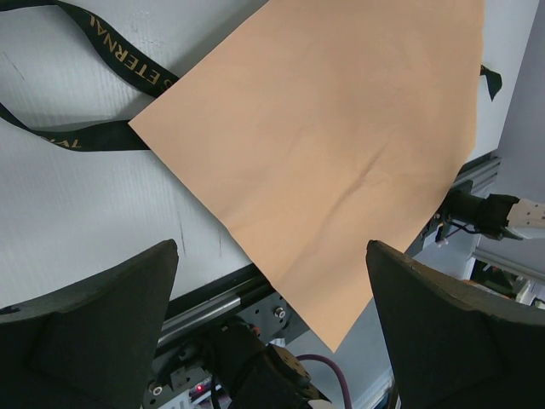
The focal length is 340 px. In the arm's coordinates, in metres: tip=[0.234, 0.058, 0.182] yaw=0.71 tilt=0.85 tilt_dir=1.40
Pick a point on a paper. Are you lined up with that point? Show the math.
Paper: pixel (320, 131)
Going straight down, the gripper lands at: (132, 170)
Gap right in the image: about 0.213 m
Gap up in the image: about 0.007 m
Image right, in the arm's axes = (cos(yaw), sin(yaw)) = (cos(0.71), sin(0.71)) = (0.758, 0.652)
Image up, in the arm's axes = (-sin(yaw), cos(yaw)) = (-0.652, 0.758)
Move = gap right * image right + gap up * image up = 0.213 * (0.758, 0.652) + 0.007 * (-0.652, 0.758) = (0.157, 0.144) m
Target = tip + move = (0.234, 0.058) + (0.157, 0.144) = (0.391, 0.202) m
Distance to move = sqrt(0.157^2 + 0.144^2) = 0.213 m
Lined up (within 0.02 m)? 0.213 >= 0.02, so no
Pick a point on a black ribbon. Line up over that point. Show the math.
Black ribbon: pixel (128, 61)
Going straight down, the gripper lands at: (132, 170)
Gap right in the image: about 0.005 m
Gap up in the image: about 0.078 m
Image right, in the arm's axes = (cos(yaw), sin(yaw)) = (cos(0.71), sin(0.71)) = (0.758, 0.652)
Image up, in the arm's axes = (-sin(yaw), cos(yaw)) = (-0.652, 0.758)
Move = gap right * image right + gap up * image up = 0.005 * (0.758, 0.652) + 0.078 * (-0.652, 0.758) = (-0.047, 0.062) m
Target = tip + move = (0.234, 0.058) + (-0.047, 0.062) = (0.187, 0.120) m
Distance to move = sqrt((-0.047)^2 + 0.062^2) = 0.078 m
Lined up already (within 0.02 m)? 0.078 >= 0.02, so no
